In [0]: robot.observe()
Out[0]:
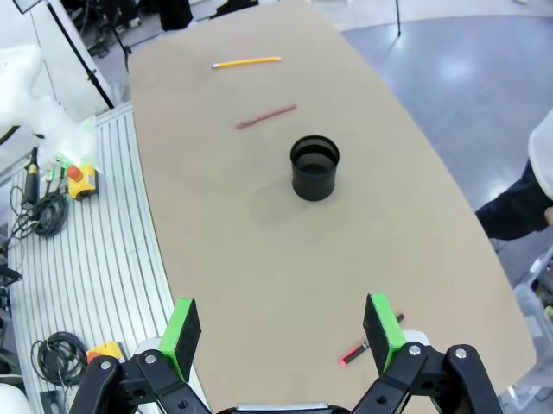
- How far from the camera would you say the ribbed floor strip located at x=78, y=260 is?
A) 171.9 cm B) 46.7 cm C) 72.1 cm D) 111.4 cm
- C
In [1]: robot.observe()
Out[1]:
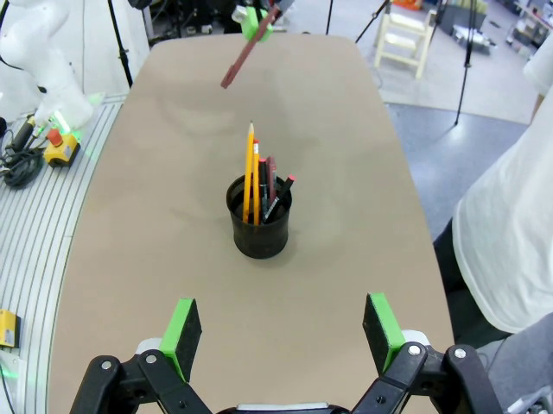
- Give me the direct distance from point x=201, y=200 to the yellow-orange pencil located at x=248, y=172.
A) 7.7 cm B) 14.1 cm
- B
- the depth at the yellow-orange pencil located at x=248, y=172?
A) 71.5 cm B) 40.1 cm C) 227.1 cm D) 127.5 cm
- B
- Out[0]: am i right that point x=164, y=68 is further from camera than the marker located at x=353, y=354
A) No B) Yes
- B
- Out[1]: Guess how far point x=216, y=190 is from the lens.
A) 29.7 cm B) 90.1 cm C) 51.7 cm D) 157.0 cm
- C
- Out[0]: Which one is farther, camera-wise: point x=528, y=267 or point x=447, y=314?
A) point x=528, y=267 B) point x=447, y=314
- A
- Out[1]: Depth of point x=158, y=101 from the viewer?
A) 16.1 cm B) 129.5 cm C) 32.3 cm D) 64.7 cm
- D
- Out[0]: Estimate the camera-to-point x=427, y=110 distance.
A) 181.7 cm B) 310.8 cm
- A
